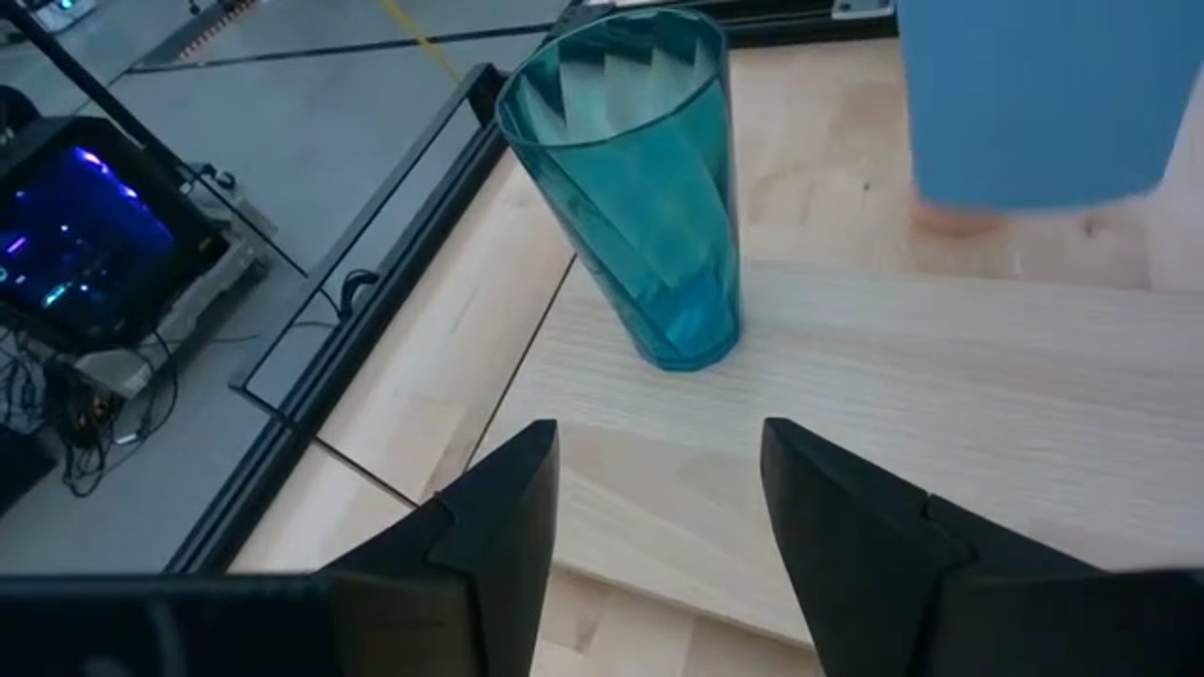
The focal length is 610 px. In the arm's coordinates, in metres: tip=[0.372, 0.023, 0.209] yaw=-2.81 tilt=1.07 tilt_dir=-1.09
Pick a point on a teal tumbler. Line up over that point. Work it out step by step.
Teal tumbler: pixel (612, 102)
Spot straight below the gripper: (746, 666)
Gap right in the picture ≈ -0.019 m
Gap up in the picture ≈ 0.198 m
Picture right, in the arm's axes = (cos(yaw), sin(yaw)) = (cos(-2.81), sin(-2.81)) = (-0.946, -0.326)
Picture up, in the arm's axes = (-sin(yaw), cos(yaw)) = (0.326, -0.946)
Move = gap right × picture right + gap up × picture up = -0.019 × (-0.946, -0.326) + 0.198 × (0.326, -0.946) = (0.083, -0.181) m
Target = tip + move = (0.372, 0.023) + (0.083, -0.181) = (0.455, -0.158) m
Distance to move = √(0.083² + (-0.181)²) = 0.199 m
Lined up already (within 0.02 m)? 0.199 ≥ 0.02, so no
